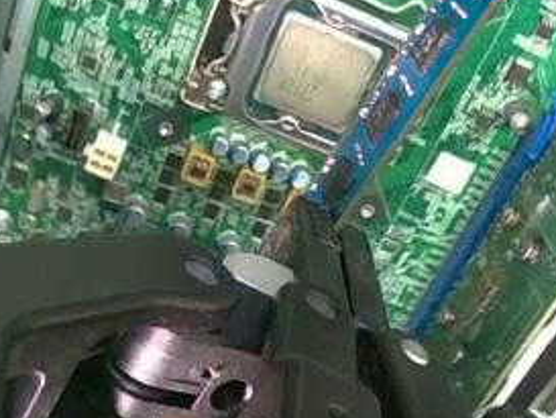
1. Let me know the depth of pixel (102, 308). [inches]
3.9
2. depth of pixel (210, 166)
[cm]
27.4
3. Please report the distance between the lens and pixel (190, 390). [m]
0.122
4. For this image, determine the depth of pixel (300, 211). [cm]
16.6
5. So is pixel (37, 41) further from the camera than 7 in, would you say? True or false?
True.
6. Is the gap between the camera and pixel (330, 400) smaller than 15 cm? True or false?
True.
